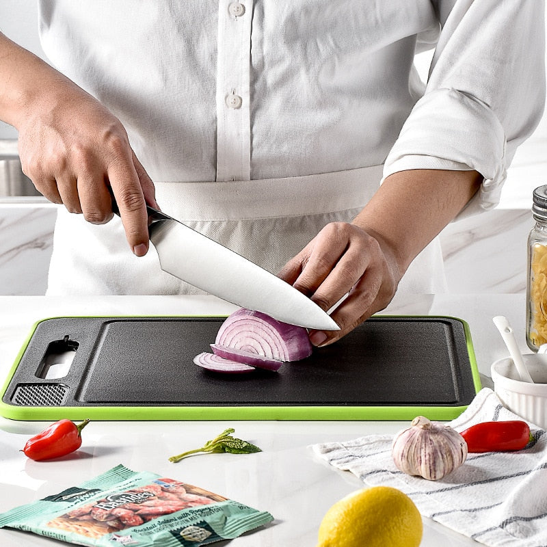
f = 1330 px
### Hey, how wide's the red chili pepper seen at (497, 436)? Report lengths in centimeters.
About 2.3 centimetres.

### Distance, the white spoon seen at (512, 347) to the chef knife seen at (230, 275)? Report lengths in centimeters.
About 26.6 centimetres.

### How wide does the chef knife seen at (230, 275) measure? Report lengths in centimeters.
About 4.1 centimetres.

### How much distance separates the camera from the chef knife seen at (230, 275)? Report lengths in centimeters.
About 118.2 centimetres.

